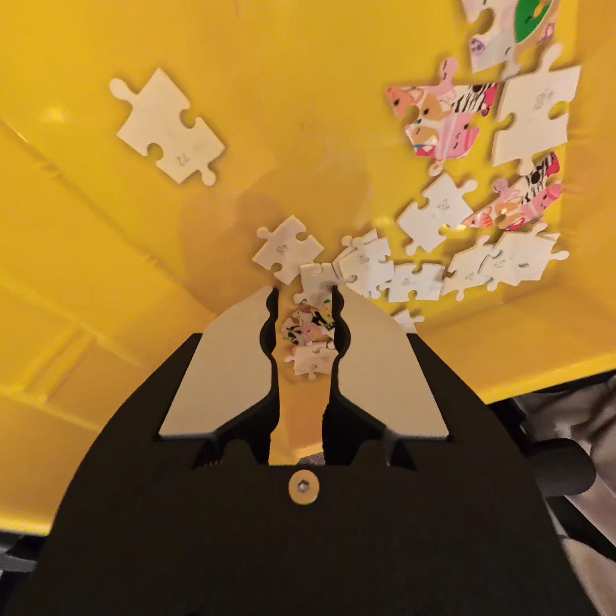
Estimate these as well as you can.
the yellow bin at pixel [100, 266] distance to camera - 4.1 inches
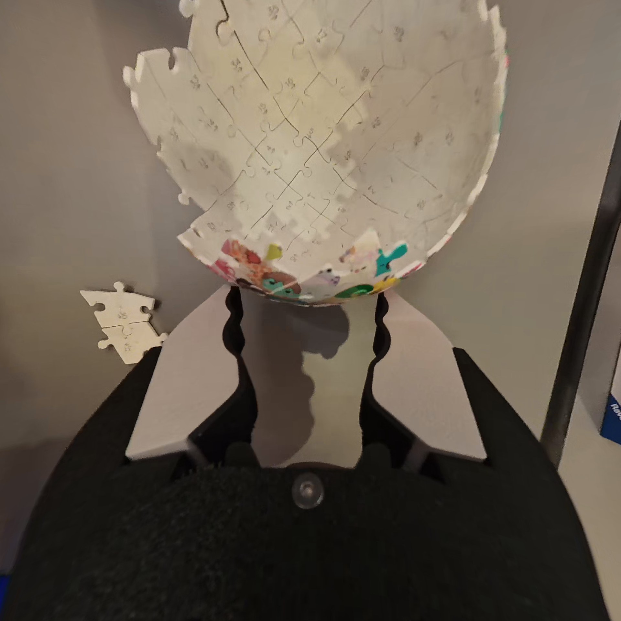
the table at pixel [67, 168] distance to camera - 6.2 inches
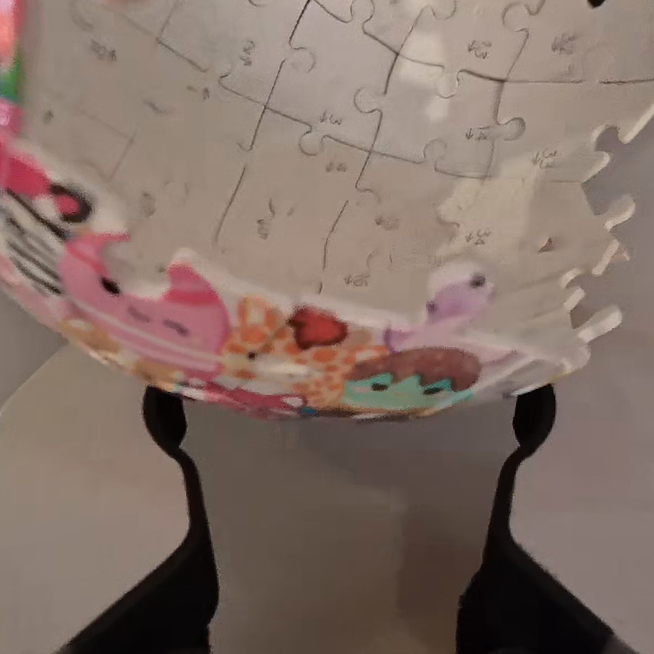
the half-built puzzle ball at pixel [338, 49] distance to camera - 5.5 inches
